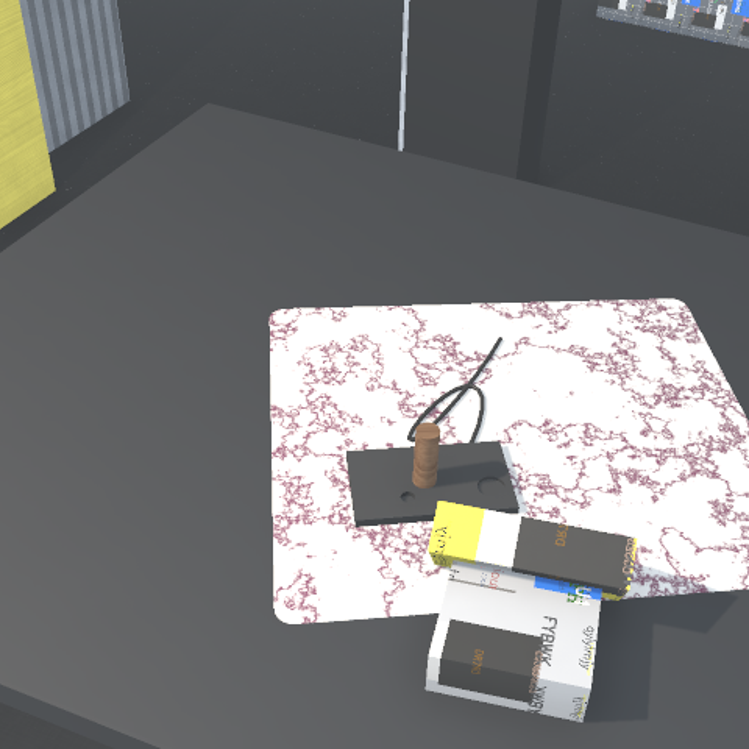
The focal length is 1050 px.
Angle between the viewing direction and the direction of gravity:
51 deg
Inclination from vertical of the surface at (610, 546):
57 deg
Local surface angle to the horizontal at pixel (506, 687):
90 deg
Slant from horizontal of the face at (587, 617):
0 deg
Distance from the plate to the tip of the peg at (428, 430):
5.7 cm
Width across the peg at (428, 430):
2.0 cm
